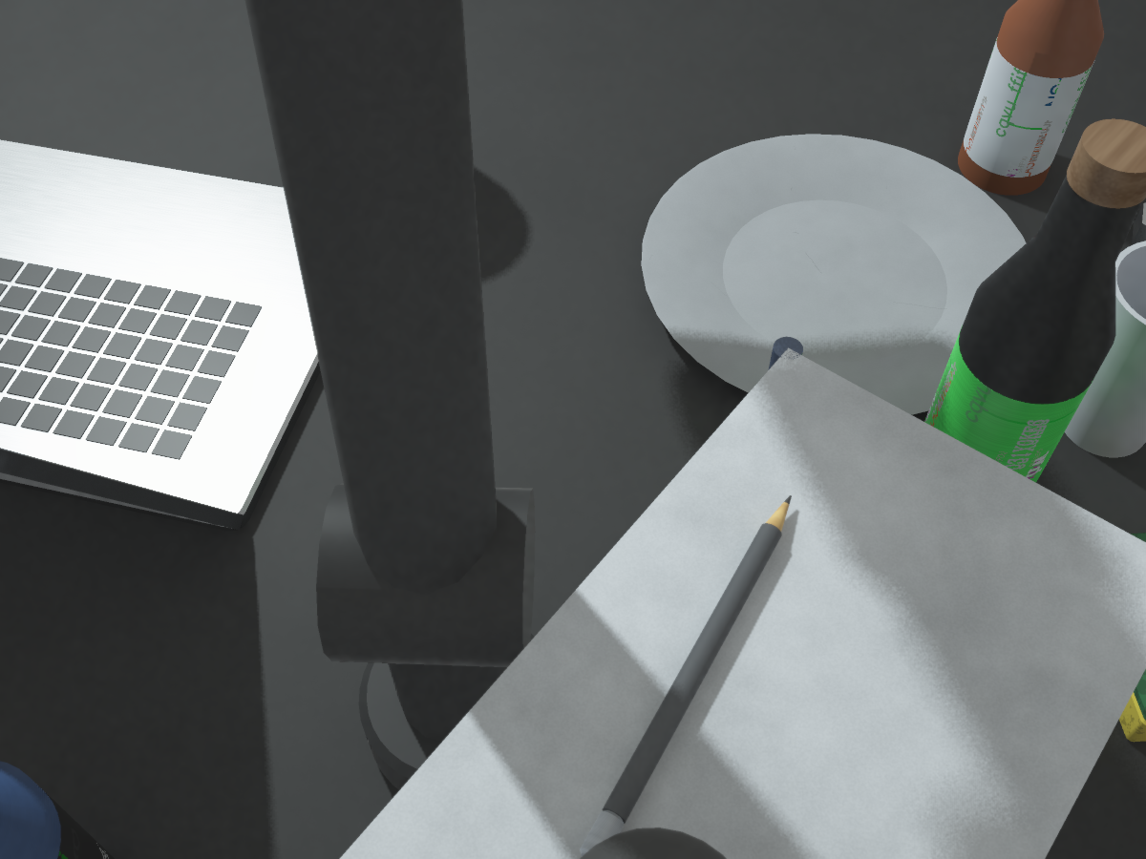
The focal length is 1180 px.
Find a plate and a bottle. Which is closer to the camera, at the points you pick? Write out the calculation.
Plate: pixel (824, 261), depth ~ 71.3 cm
Bottle: pixel (1047, 311), depth ~ 47.6 cm
Depths: 47.6 < 71.3
Closer to the camera: bottle
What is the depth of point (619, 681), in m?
0.379
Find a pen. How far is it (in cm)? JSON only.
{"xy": [687, 683], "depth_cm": 37.0}
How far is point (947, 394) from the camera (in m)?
0.543
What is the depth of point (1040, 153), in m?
0.726
